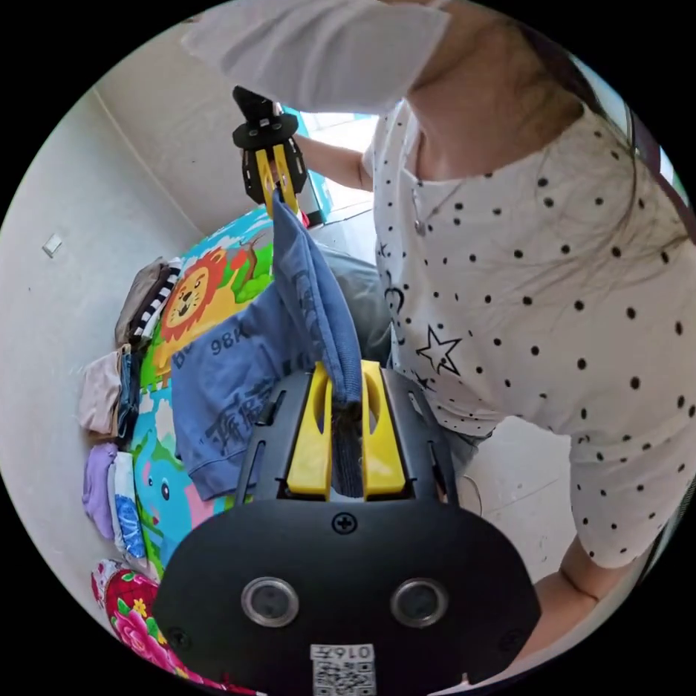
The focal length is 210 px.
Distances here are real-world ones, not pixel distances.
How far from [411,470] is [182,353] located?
529mm

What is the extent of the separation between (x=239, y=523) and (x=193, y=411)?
43.5cm

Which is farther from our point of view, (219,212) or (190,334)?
(219,212)

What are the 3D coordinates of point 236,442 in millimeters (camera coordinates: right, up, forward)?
(-196, -163, 314)

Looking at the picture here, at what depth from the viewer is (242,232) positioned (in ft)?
2.15

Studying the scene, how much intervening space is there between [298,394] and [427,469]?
63 mm

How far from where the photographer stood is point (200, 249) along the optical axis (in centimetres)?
74.2

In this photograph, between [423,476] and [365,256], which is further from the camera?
[365,256]

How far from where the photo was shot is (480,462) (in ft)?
2.28

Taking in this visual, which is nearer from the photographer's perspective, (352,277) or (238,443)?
(238,443)

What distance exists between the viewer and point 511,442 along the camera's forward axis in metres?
0.69

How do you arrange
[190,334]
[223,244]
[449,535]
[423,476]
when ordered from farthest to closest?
[223,244], [190,334], [423,476], [449,535]

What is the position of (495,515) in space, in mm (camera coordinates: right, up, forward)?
(626, -705, 571)

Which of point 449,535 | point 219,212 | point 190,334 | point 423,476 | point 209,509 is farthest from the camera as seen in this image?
point 219,212

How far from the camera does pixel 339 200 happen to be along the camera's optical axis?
1.62 metres

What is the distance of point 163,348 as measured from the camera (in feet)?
1.82

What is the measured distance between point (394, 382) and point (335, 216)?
6.458 ft

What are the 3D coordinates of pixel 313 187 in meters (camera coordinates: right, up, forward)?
(-0.266, 1.214, 1.310)

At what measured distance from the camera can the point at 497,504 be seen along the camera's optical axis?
590mm

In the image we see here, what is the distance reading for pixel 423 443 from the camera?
71mm

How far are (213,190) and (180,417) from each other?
168.4 cm

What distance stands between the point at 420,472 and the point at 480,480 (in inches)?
37.53

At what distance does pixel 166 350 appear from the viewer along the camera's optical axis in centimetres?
54.1
